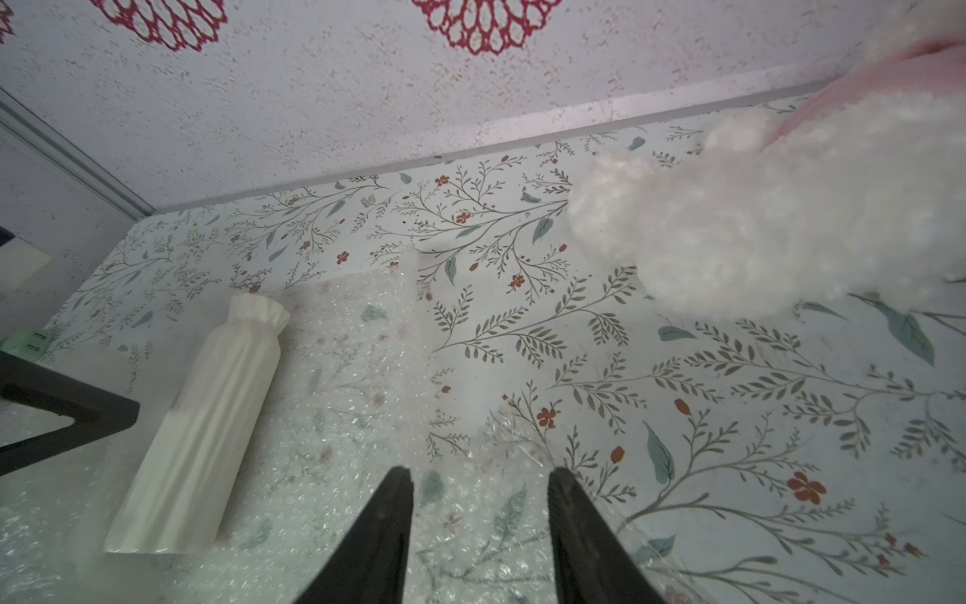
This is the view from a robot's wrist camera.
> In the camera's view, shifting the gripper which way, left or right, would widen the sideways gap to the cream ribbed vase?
right
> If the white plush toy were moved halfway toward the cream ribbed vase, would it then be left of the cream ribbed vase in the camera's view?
no
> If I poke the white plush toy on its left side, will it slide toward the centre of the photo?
no
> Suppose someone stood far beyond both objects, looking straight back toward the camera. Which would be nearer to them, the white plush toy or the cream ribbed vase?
the cream ribbed vase
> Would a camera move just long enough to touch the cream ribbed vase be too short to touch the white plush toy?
no
